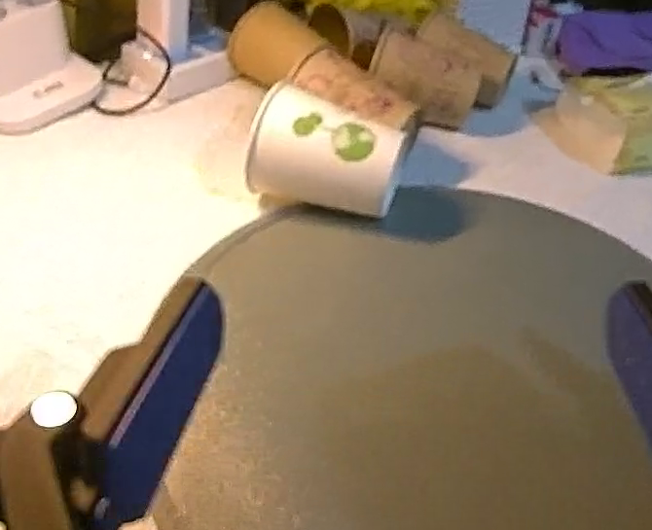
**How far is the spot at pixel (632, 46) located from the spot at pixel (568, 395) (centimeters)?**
approx. 48.4 centimeters

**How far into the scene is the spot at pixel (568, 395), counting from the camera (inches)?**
approx. 10.9 inches

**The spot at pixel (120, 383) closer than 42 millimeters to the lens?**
no

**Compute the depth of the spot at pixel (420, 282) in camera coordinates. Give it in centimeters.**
approx. 33.1 centimeters

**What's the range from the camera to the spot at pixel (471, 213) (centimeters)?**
approx. 38.3 centimeters

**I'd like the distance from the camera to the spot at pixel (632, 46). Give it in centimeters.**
approx. 57.5 centimeters

